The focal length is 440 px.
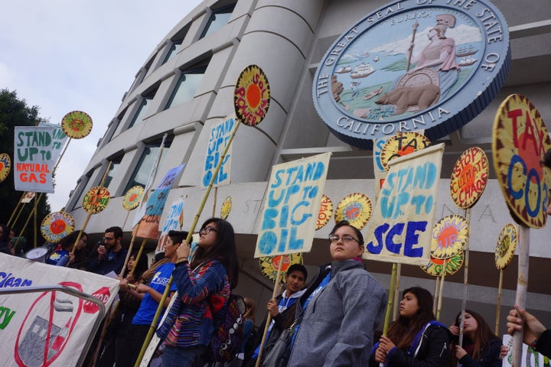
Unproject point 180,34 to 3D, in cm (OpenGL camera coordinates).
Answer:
(-418, 652, -1950)

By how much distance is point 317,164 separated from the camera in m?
4.07

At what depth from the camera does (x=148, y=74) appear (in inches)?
805

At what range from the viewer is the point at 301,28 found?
1327 cm

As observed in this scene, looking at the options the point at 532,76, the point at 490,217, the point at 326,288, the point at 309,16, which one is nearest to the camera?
the point at 326,288

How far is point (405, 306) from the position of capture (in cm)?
343

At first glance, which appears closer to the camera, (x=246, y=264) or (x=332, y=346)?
(x=332, y=346)

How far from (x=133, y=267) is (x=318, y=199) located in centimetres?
262

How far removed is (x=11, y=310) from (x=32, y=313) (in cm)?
36

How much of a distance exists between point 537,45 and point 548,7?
55.0 inches

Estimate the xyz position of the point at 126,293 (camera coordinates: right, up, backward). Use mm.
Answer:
(-1486, -1104, -4441)

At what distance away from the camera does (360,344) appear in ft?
7.27

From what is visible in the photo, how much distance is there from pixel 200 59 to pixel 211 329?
44.3 ft

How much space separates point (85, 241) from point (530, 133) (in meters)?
6.58

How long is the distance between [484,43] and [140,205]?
7.29 m

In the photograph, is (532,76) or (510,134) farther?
(532,76)

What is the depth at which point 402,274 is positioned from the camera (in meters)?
9.98

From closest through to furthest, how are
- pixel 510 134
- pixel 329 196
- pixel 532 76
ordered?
pixel 510 134 < pixel 329 196 < pixel 532 76

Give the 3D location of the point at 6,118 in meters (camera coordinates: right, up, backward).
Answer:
(-12.00, 2.92, -19.84)

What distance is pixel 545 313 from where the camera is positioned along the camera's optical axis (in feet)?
29.5

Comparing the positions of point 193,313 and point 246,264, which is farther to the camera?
point 246,264

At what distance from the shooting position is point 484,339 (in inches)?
156

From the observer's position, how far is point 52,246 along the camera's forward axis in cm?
852
